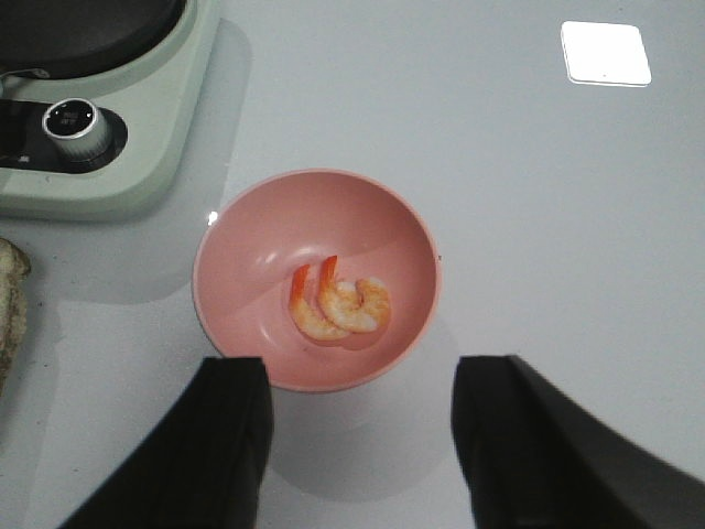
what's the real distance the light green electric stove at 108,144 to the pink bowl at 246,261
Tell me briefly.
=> Best guess: 10.9 centimeters.
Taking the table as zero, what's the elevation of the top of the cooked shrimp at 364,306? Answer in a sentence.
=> It reaches 1.9 centimeters.
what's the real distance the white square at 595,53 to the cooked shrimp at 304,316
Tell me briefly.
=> ~33.9 centimeters
